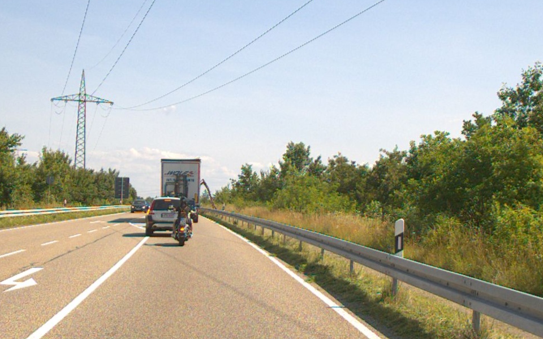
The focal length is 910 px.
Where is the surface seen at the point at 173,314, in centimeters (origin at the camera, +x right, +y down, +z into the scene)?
(-130, 184, 1204)

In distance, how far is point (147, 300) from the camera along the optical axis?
1349 centimetres

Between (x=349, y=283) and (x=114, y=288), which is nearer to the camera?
(x=114, y=288)

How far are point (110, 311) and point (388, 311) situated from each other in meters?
3.75

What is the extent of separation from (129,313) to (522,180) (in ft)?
62.7

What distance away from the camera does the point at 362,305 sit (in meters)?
13.5

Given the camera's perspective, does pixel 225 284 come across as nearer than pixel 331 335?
No

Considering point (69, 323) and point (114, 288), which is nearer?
point (69, 323)

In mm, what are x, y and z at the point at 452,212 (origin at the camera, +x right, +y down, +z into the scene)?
(5641, 1293, 29083)

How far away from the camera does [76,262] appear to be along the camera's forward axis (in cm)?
2105

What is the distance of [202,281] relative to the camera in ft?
55.6

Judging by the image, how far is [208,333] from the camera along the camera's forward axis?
1037 centimetres

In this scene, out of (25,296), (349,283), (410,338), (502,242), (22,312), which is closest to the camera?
(410,338)

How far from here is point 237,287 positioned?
627 inches

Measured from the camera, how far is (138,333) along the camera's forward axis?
10.4 meters

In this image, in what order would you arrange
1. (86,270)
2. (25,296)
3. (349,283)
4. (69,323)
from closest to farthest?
(69,323) < (25,296) < (349,283) < (86,270)

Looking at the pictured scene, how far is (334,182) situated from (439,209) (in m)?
42.8

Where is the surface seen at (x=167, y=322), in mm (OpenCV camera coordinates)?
(-1276, 1791, 11111)

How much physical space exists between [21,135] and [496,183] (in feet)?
145

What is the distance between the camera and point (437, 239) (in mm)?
25849

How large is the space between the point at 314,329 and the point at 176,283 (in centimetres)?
597

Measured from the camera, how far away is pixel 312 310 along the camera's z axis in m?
12.8

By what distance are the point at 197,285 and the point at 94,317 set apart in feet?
15.4
